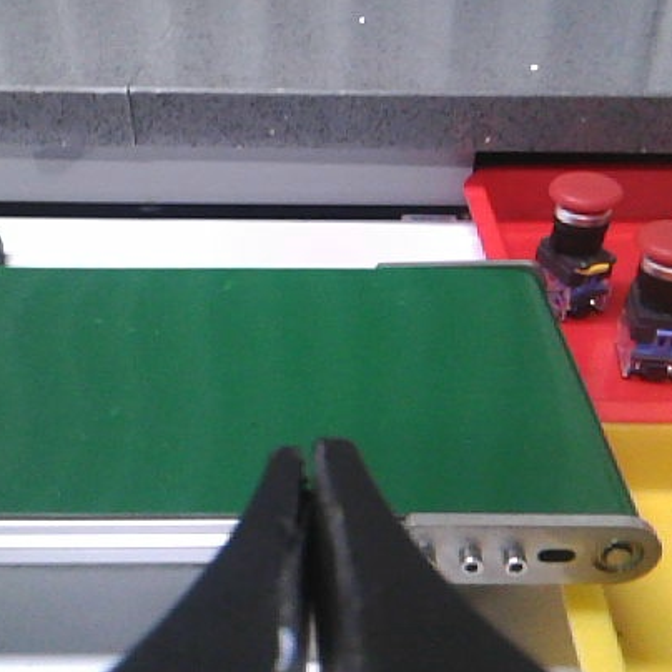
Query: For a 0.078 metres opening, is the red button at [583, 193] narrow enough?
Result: yep
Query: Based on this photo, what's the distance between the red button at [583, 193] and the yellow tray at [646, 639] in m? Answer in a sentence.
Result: I'd say 0.220 metres.
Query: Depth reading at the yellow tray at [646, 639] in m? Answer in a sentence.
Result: The depth is 0.303 metres.
